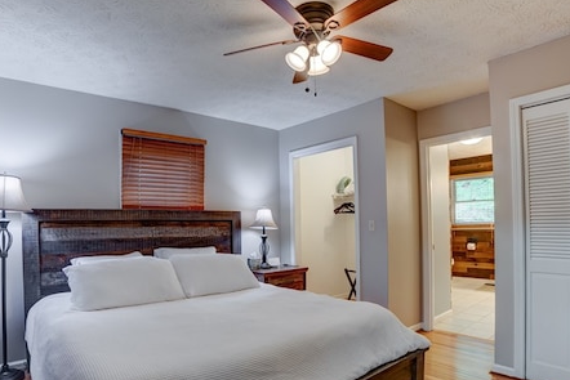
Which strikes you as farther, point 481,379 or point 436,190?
point 436,190

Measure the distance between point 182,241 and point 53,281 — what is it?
48.7 inches

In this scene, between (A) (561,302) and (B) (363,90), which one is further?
(B) (363,90)

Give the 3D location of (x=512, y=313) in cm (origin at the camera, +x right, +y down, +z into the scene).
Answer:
(177, 98, 292)

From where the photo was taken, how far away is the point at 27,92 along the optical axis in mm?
2983

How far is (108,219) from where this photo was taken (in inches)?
126

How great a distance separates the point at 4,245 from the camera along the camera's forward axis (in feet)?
8.42

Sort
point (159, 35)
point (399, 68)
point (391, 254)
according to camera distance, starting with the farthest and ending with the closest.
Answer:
point (391, 254) > point (399, 68) > point (159, 35)

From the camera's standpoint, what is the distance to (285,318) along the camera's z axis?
2092mm

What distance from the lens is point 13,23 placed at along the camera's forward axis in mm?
2163

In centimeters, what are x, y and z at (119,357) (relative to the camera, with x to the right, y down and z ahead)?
(-71, 72, 142)

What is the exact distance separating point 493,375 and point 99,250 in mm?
3477

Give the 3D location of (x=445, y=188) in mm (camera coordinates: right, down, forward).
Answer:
(2027, 5, 4805)

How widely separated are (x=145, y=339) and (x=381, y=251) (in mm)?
2692

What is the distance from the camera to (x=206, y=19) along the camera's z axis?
7.46ft

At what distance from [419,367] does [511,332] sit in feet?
3.17

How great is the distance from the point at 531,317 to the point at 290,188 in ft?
9.25

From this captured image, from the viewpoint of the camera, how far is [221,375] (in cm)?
145

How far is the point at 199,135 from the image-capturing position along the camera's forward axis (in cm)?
410

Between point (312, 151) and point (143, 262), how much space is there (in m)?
2.59

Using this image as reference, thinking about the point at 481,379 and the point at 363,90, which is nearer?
the point at 481,379

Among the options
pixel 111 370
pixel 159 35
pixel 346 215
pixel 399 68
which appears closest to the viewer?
pixel 111 370

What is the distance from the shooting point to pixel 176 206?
3797 mm
